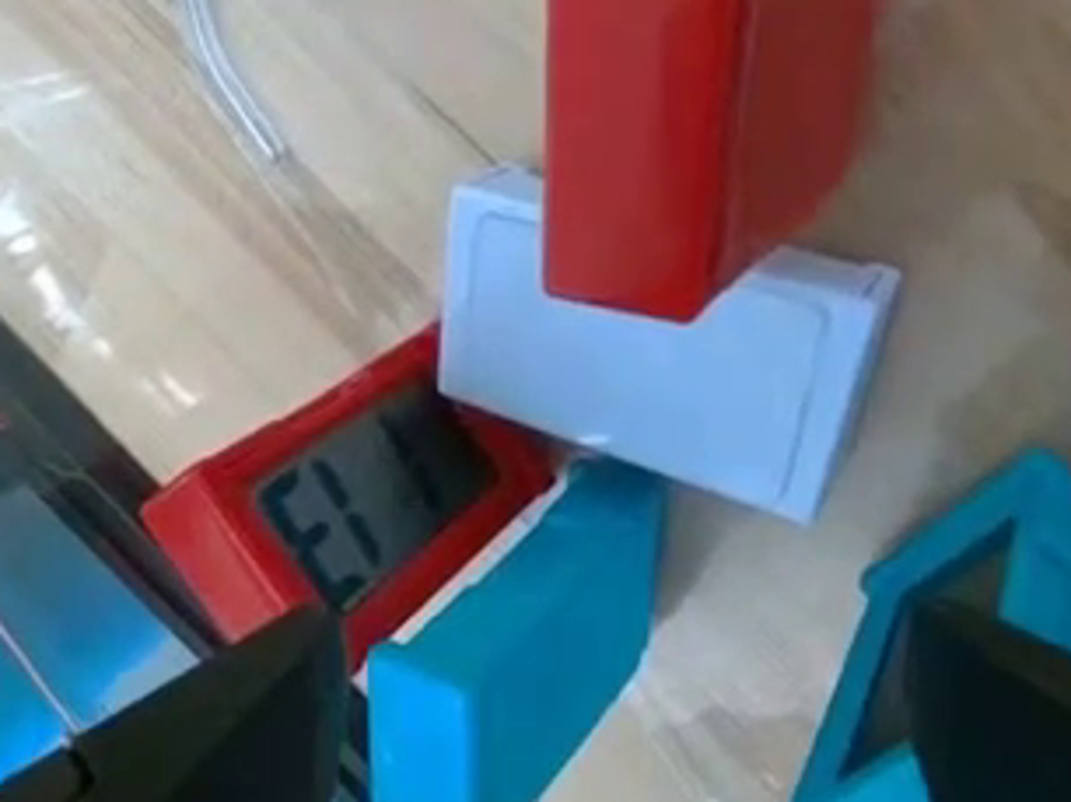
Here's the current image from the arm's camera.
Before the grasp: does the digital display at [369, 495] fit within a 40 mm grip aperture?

Yes

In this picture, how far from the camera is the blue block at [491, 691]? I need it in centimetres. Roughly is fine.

Around 14 cm.

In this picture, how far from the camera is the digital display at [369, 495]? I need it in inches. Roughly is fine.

Depth: 7 in.

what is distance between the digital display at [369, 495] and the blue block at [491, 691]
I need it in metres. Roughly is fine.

Roughly 0.04 m.

